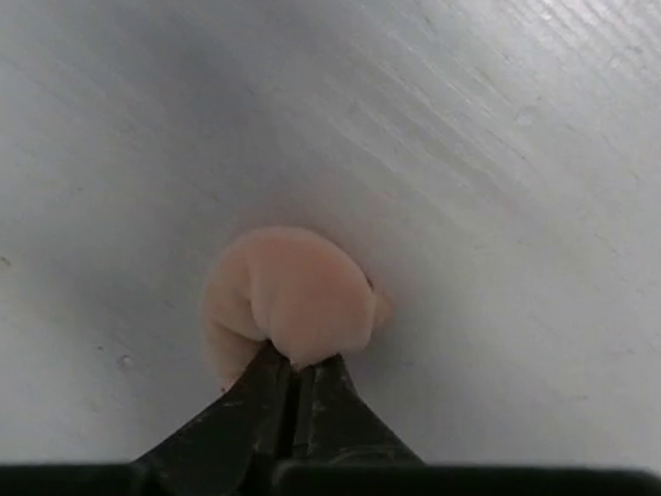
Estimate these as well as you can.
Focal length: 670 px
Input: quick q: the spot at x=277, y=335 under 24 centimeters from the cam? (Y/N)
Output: Y.
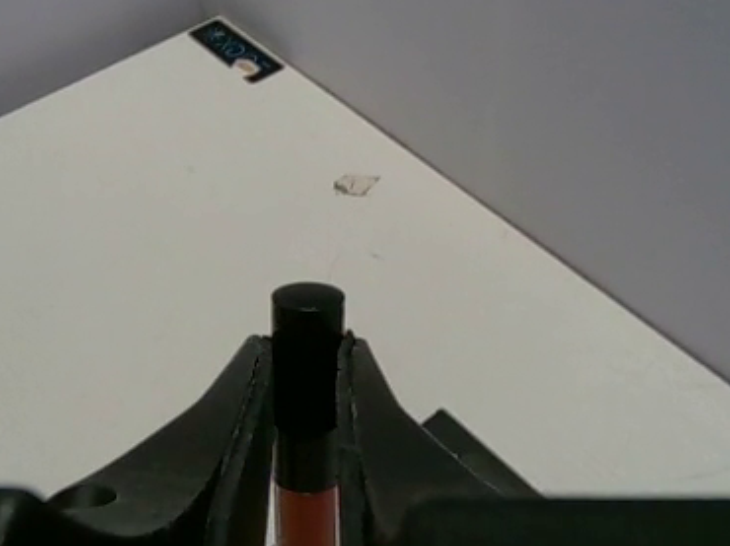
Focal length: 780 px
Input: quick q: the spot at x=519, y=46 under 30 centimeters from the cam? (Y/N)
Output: N.
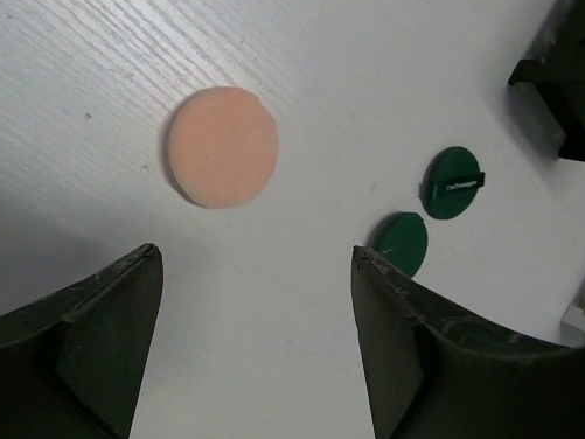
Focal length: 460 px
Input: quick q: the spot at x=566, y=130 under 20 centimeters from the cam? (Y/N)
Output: N.
